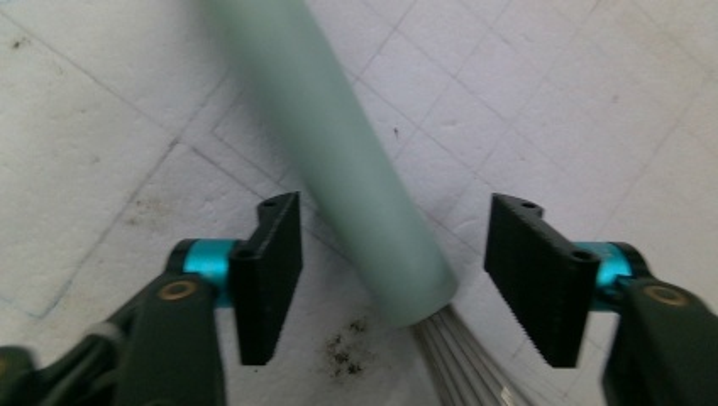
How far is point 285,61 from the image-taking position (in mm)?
96

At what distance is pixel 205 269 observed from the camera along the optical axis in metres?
0.07

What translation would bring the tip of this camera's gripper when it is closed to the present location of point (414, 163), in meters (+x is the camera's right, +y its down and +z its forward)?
(0.007, -0.020, 0.000)

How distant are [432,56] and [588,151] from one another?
0.200 ft

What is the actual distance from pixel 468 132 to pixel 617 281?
0.06 metres

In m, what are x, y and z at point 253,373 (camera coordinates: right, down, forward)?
(-0.032, 0.051, 0.109)

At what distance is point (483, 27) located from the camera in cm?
11.5

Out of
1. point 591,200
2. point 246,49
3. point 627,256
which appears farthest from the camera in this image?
point 591,200

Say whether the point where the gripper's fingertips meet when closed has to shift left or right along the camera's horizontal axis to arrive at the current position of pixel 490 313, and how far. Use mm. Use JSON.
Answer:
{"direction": "right", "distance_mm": 33}

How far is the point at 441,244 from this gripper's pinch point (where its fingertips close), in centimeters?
1.7

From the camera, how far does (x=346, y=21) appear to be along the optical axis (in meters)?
0.11

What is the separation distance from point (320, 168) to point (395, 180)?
1.9 cm

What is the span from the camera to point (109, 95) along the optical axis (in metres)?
0.10

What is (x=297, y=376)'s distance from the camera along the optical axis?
0.364ft

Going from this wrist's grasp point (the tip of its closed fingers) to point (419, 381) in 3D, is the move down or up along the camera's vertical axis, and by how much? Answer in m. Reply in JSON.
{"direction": "down", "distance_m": 0.049}

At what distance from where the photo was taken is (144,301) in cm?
5.6

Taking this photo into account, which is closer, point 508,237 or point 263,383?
point 508,237

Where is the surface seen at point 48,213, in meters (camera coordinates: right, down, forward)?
(-0.085, 0.003, 0.100)

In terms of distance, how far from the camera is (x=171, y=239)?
0.344 feet

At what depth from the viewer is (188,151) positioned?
0.344 feet

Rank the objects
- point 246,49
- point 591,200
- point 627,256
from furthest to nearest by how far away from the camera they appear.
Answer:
point 591,200
point 246,49
point 627,256

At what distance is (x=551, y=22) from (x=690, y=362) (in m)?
0.11

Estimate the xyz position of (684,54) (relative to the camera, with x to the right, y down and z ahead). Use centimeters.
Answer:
(11.1, -5.1, 12.5)

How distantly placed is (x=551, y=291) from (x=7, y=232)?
0.14 meters

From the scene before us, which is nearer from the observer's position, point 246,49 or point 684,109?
point 246,49

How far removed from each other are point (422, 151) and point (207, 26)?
0.07m
